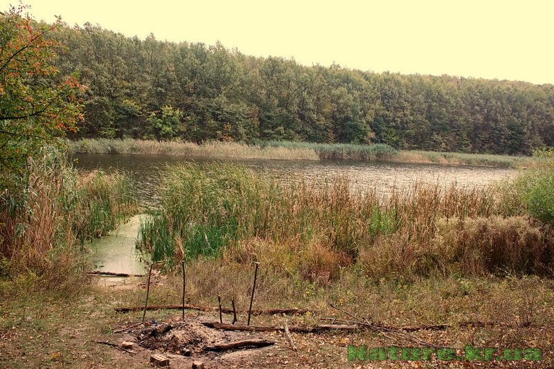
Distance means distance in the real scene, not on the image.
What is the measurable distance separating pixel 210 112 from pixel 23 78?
156ft

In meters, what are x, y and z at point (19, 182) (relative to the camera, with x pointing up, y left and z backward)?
(0.03, 4.02, -6.00)

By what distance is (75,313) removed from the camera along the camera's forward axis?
4523mm

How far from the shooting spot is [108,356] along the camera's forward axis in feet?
11.4

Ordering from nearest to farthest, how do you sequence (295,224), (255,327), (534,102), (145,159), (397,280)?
(255,327), (397,280), (295,224), (145,159), (534,102)

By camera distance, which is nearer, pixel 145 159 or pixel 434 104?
pixel 145 159

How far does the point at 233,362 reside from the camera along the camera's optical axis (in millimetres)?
3479

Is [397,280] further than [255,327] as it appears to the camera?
Yes

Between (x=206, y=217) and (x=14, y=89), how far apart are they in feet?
14.9

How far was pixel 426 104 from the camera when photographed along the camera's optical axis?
6825 cm

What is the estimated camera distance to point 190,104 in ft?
172

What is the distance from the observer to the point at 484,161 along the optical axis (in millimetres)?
43969

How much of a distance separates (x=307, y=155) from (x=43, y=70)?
113 ft

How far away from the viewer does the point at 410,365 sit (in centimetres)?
346

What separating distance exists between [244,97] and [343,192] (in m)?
51.6

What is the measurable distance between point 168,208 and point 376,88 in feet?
212

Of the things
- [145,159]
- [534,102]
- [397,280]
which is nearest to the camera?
[397,280]

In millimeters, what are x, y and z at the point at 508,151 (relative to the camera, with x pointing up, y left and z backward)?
(5533, -38559, -64000)

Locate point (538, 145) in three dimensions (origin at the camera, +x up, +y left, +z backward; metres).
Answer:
(6.29, -41.67, -61.28)

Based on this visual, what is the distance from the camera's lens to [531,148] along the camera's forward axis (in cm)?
6088

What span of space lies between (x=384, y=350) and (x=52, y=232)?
5433mm

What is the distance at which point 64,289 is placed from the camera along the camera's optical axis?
520 centimetres

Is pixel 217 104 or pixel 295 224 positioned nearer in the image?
pixel 295 224
